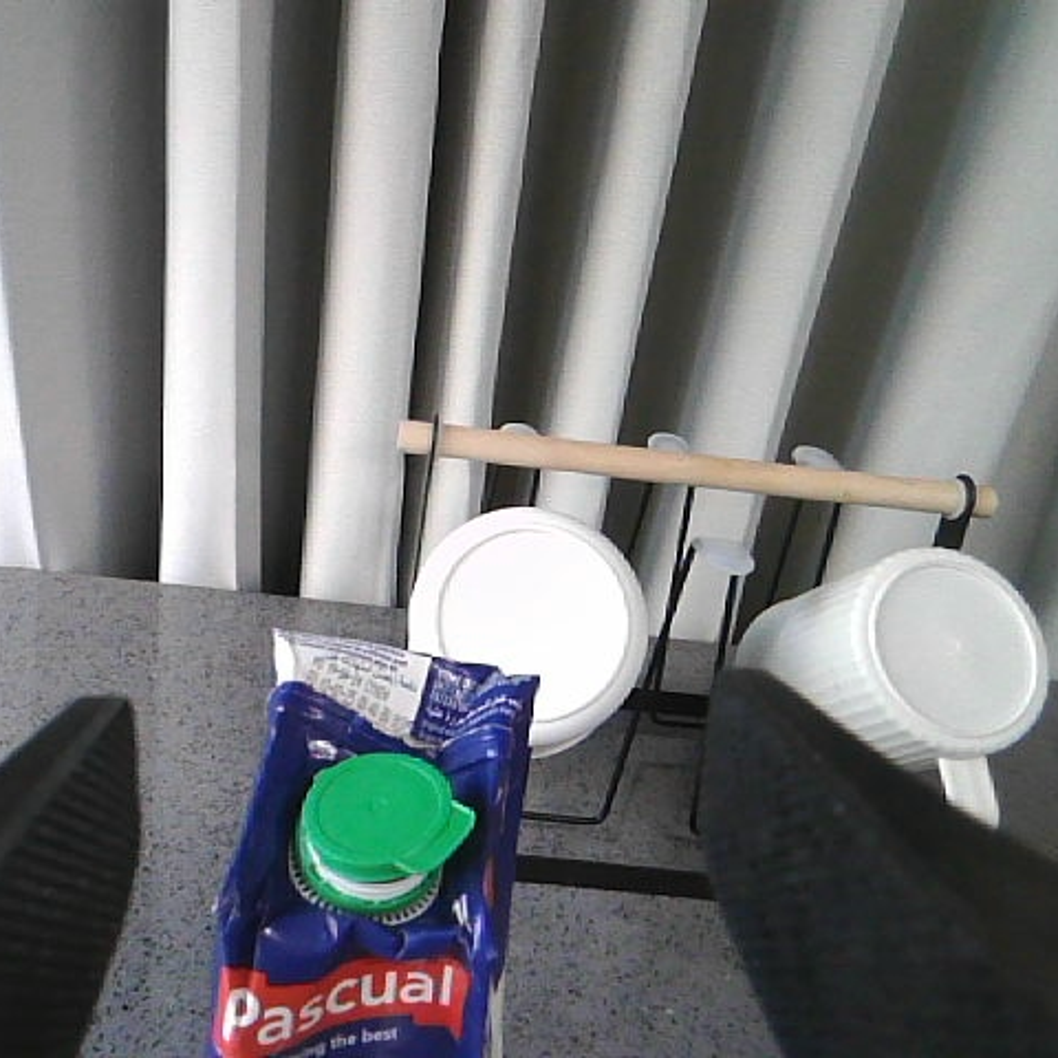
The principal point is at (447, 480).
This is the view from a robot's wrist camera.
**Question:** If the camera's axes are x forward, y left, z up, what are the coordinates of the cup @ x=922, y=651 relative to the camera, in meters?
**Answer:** (0.388, -0.169, -0.061)

